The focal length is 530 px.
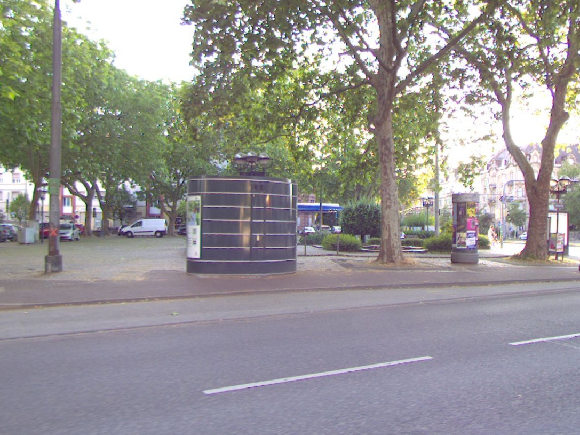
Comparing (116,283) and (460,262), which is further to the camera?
(460,262)

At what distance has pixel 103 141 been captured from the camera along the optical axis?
136ft

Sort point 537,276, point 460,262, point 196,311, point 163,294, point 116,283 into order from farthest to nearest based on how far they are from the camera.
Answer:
point 460,262 → point 537,276 → point 116,283 → point 163,294 → point 196,311

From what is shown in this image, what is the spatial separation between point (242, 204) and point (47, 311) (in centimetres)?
627

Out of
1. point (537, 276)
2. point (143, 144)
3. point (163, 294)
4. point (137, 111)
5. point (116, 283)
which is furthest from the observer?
point (143, 144)

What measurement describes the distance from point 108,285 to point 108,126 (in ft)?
99.7

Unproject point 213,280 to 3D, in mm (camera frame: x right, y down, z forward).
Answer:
(-1985, 1582, 13728)

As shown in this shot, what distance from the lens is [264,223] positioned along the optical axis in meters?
15.1

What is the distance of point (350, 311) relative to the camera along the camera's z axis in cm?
972

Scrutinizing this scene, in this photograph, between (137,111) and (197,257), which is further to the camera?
(137,111)

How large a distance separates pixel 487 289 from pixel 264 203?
252 inches

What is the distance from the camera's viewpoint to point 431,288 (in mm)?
13403

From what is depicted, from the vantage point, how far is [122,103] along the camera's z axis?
44.6 metres

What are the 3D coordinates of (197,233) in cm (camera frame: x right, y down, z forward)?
(-260, 43, 1491)

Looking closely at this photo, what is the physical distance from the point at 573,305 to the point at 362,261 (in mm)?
9419

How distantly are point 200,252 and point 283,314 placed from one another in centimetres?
573

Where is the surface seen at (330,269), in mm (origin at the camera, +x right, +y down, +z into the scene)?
(1266, 1572, 16295)

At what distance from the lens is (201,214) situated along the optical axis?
14.8 meters

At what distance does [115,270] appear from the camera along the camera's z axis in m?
15.1

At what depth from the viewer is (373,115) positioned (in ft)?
64.6

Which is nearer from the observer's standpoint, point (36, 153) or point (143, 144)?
point (36, 153)

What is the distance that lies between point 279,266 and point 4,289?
710 cm

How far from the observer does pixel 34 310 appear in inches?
387
